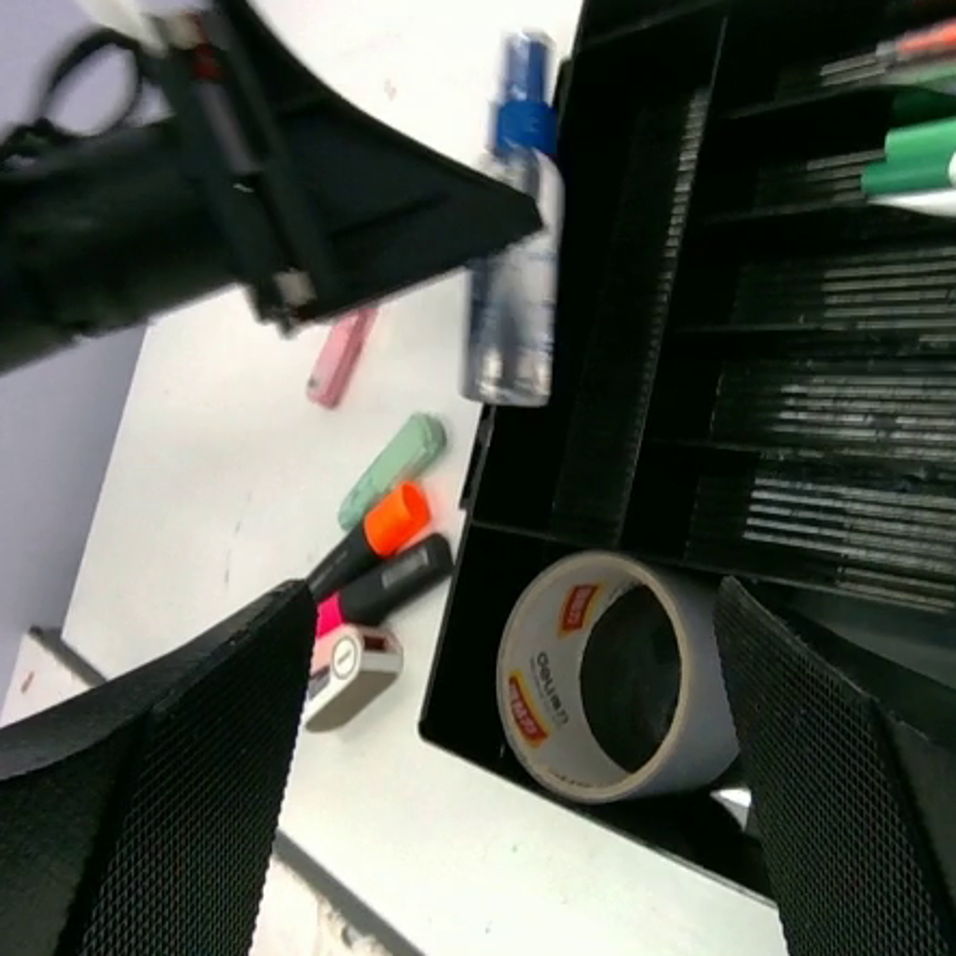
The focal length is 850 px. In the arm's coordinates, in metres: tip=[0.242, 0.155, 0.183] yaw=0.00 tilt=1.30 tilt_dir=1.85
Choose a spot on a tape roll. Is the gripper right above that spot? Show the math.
Tape roll: at (613, 702)
Going straight down, the gripper lands at: (895, 651)
Offset right in the image: about -0.112 m
Offset up in the image: about -0.012 m
Image right, in the arm's axes = (cos(yaw), sin(yaw)) = (cos(0.00), sin(0.00)) = (1.000, 0.000)
Image up, in the arm's axes = (-sin(yaw), cos(yaw)) = (0.000, 1.000)
Move = offset right * image right + offset up * image up = -0.112 * (1.000, 0.000) + (-0.012) * (0.000, 1.000) = (-0.112, -0.012) m
New position = tip + move = (0.242, 0.155) + (-0.112, -0.012) = (0.130, 0.143) m
Length of the move = sqrt((-0.112)^2 + (-0.012)^2) = 0.113 m
Lined up (within 0.02 m)? 0.113 >= 0.02, so no
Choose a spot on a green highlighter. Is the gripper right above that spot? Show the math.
Green highlighter: at (421, 441)
Going straight down, the gripper lands at: (895, 651)
Offset right in the image: about -0.223 m
Offset up in the image: about 0.123 m
Image right, in the arm's axes = (cos(yaw), sin(yaw)) = (cos(0.00), sin(0.00)) = (1.000, 0.000)
Image up, in the arm's axes = (-sin(yaw), cos(yaw)) = (0.000, 1.000)
Move = offset right * image right + offset up * image up = -0.223 * (1.000, 0.000) + 0.123 * (0.000, 1.000) = (-0.223, 0.123) m
New position = tip + move = (0.242, 0.155) + (-0.223, 0.123) = (0.019, 0.278) m
Length of the move = sqrt((-0.223)^2 + 0.123^2) = 0.255 m
Lined up (within 0.02 m)? 0.255 >= 0.02, so no
